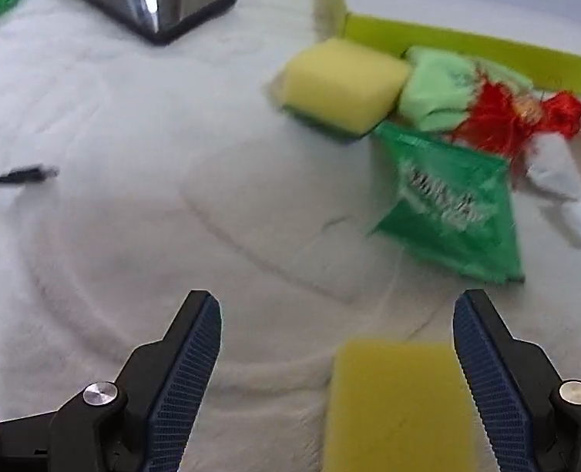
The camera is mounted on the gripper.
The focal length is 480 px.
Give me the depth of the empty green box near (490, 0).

0.348 m

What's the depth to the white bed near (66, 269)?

0.182 m

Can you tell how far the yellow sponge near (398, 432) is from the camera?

0.130 m

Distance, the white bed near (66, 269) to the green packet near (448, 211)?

0.166 m

